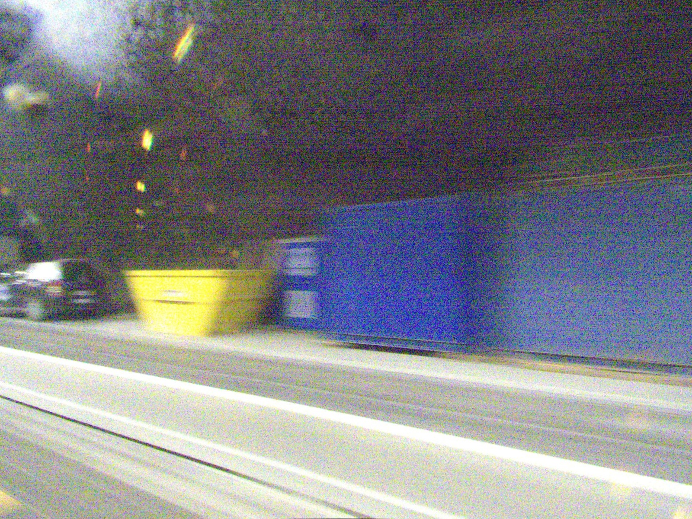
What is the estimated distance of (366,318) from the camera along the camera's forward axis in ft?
26.3

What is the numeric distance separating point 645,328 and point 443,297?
283 centimetres

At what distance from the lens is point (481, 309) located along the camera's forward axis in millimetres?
7744

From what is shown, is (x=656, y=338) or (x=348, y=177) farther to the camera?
(x=348, y=177)

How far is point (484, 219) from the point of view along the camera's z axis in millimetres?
8020

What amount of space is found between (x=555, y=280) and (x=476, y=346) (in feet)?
5.59

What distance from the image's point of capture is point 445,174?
32.2 ft

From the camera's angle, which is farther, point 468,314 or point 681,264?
point 468,314

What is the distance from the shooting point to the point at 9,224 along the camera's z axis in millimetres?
21388

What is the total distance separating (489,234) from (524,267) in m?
1.75

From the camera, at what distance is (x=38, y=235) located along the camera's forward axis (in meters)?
20.3

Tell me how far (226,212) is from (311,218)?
3.29 metres

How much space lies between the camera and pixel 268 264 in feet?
41.6

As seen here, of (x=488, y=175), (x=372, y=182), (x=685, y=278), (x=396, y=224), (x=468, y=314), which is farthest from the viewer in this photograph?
(x=372, y=182)

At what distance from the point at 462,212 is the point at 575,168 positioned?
174 centimetres

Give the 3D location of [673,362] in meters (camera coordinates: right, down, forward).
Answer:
(4.32, 1.30, 5.66)

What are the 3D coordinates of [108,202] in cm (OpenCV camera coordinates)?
(-926, -212, 1643)

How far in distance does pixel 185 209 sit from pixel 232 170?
302cm

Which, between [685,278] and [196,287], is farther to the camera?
[196,287]

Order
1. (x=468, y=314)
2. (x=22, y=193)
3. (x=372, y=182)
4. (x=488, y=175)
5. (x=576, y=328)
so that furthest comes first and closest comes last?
(x=22, y=193) > (x=372, y=182) > (x=488, y=175) > (x=468, y=314) > (x=576, y=328)

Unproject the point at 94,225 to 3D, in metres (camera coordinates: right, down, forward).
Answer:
(-10.54, -1.39, 17.66)

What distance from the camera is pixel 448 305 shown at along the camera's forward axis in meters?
7.20

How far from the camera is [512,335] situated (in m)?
6.72
